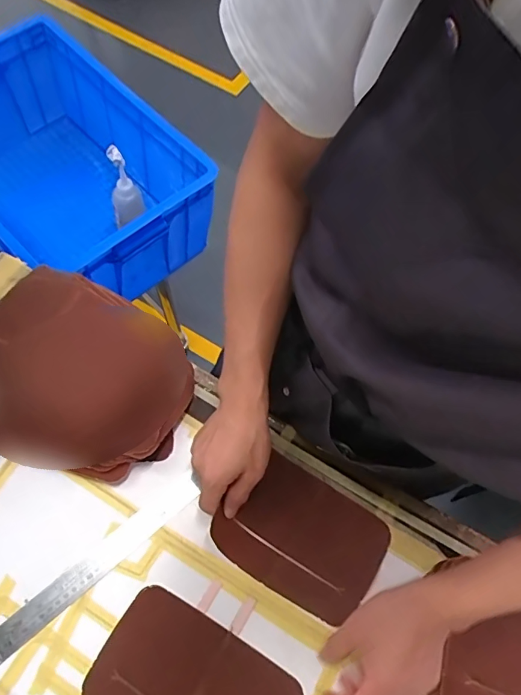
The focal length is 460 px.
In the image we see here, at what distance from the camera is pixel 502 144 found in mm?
215

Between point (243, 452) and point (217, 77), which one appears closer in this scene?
point (243, 452)

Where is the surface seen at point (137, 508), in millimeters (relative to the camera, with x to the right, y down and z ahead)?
(-141, 185, 494)

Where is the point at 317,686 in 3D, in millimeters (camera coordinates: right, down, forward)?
(58, 347, 435)

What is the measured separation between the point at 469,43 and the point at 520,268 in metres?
0.102

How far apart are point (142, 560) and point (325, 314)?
1.056 ft

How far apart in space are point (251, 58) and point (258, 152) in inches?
2.79

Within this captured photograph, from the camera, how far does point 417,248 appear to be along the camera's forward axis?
0.900 feet

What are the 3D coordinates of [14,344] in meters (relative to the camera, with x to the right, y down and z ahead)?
(-0.283, 0.000, 0.512)

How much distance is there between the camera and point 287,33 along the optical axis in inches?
12.34

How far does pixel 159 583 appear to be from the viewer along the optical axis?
458 millimetres

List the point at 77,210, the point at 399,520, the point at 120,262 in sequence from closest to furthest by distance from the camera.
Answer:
the point at 399,520 → the point at 120,262 → the point at 77,210

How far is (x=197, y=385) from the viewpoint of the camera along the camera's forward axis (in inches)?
22.43

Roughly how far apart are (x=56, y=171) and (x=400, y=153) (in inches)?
36.94

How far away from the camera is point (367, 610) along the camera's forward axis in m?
0.405

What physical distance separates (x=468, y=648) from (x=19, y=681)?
1.480 feet

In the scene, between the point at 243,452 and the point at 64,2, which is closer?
the point at 243,452

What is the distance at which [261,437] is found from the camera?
0.457 metres

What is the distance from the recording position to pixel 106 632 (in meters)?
0.429

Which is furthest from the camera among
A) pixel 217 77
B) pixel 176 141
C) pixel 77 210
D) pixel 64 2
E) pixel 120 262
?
pixel 64 2

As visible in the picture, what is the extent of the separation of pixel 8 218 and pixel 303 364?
0.698 m

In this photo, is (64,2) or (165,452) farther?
(64,2)

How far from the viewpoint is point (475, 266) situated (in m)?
0.264
